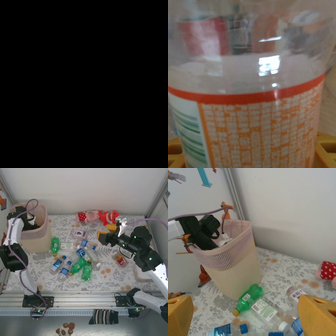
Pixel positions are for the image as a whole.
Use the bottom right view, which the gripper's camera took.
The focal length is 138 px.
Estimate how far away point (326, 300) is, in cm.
8.1
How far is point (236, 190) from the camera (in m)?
0.887
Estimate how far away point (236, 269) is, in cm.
54.2
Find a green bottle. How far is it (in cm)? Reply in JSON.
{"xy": [249, 296], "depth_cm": 57.1}
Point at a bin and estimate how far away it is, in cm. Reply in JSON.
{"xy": [233, 269], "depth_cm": 53.6}
